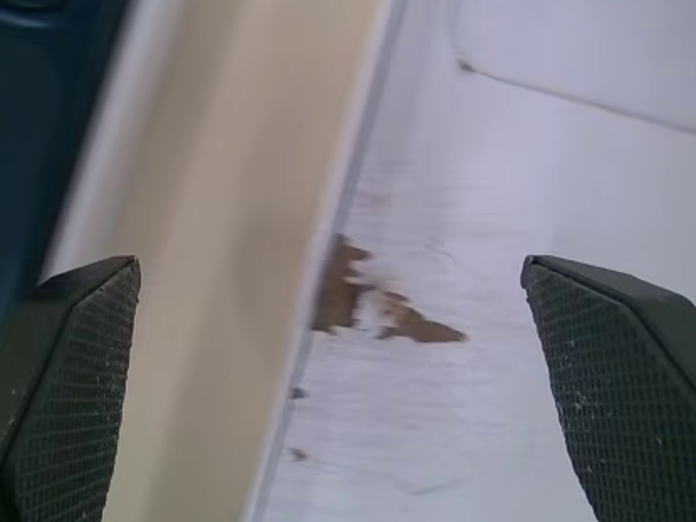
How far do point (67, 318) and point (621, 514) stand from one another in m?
0.067

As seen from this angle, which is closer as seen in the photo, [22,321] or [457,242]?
[22,321]

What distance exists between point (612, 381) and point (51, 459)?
0.064 metres

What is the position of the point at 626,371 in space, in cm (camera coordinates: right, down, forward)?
(3.1, 1.3, 7.9)

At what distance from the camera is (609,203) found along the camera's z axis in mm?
158

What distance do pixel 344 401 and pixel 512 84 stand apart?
8.2 centimetres

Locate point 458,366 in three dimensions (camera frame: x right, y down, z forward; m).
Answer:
(0.025, 0.024, 0.156)

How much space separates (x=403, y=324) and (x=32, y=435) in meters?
0.103

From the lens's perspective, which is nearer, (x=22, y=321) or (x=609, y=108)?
(x=22, y=321)

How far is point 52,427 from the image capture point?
65 mm

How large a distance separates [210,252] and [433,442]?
0.067 meters

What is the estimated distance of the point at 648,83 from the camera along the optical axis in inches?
6.20

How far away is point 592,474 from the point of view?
8.8 cm

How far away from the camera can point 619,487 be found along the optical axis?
81 mm

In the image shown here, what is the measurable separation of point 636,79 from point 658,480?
11.1 cm

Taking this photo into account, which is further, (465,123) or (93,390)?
(465,123)

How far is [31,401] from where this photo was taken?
0.060 metres

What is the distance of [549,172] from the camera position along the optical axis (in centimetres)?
15.6

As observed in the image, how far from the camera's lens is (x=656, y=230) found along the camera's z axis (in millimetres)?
159

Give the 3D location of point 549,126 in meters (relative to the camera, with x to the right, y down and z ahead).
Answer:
(0.045, -0.031, 0.155)

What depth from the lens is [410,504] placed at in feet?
0.514
